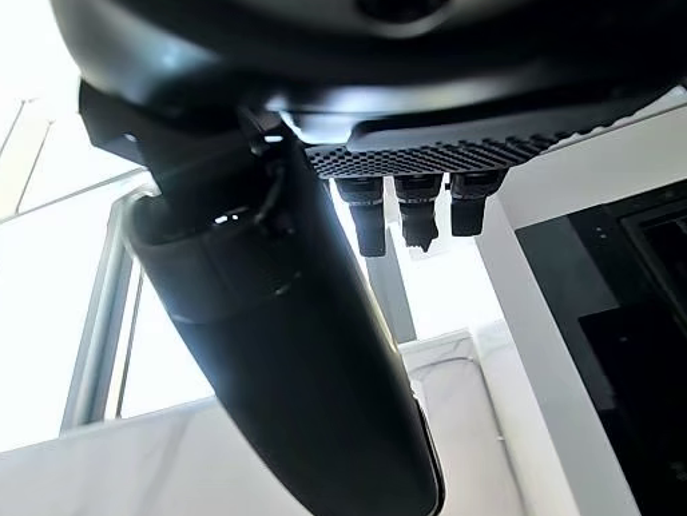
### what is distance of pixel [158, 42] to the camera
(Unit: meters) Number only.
0.047

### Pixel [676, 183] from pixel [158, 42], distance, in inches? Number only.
19.1

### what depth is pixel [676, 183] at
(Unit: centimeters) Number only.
38.2

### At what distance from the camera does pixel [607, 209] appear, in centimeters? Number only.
39.3

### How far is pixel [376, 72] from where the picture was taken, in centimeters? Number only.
5.0

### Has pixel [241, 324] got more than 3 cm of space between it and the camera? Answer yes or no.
Yes.

